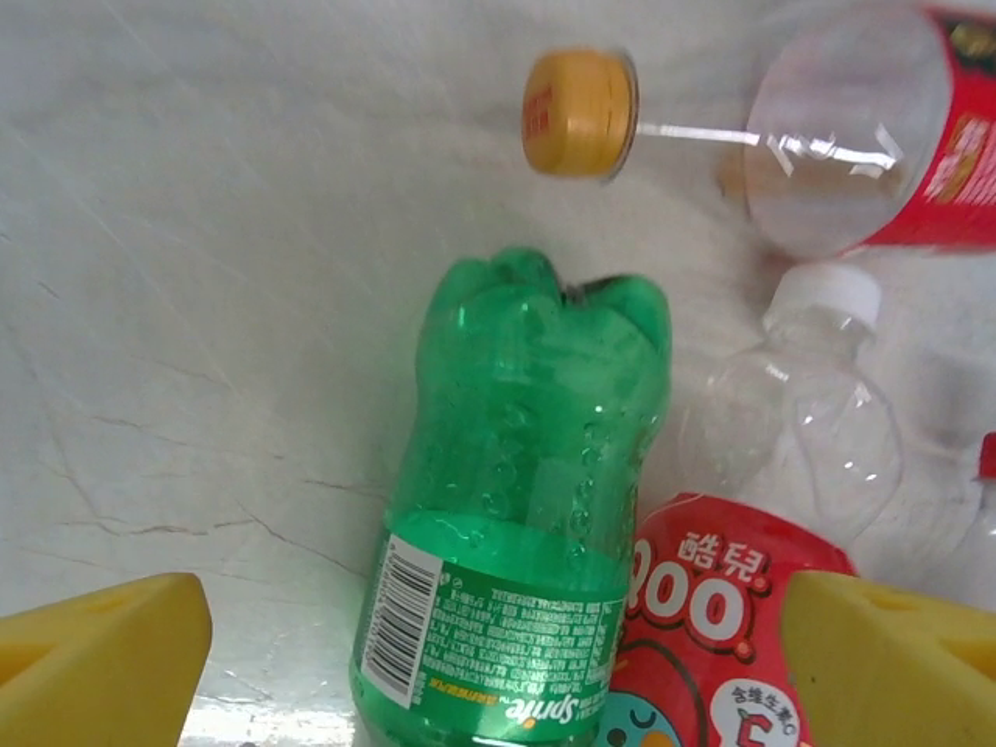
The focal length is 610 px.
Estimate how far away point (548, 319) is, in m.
0.13
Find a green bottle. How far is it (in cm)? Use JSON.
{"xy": [486, 646], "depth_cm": 11.9}
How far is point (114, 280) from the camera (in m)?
0.15
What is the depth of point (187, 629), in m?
0.09
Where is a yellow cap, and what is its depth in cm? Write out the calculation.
Location: (579, 108)
Edges: (578, 49), (578, 175)
Span in the image = 175 - 49 = 126 px
Physical span ~ 2.8 cm
Depth = focal length * physical span / span in the image = 610 * 2.8 / 126 = 13.6 cm
